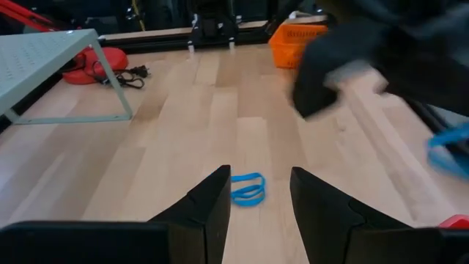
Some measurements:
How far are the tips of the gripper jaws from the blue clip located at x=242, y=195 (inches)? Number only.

7.4

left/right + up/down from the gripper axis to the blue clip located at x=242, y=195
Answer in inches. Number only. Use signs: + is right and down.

[-0.1, 4.5]

